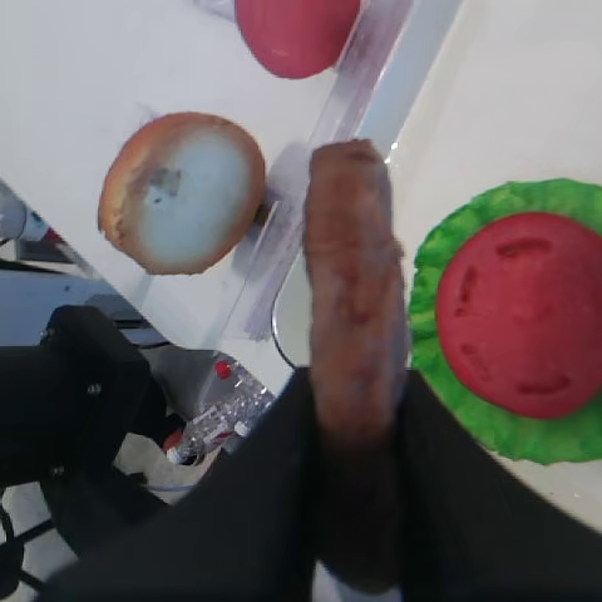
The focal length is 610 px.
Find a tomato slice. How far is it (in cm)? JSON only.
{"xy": [536, 301], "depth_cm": 25.3}
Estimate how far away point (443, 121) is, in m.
0.314
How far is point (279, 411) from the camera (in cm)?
9.8
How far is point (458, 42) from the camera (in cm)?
31.1
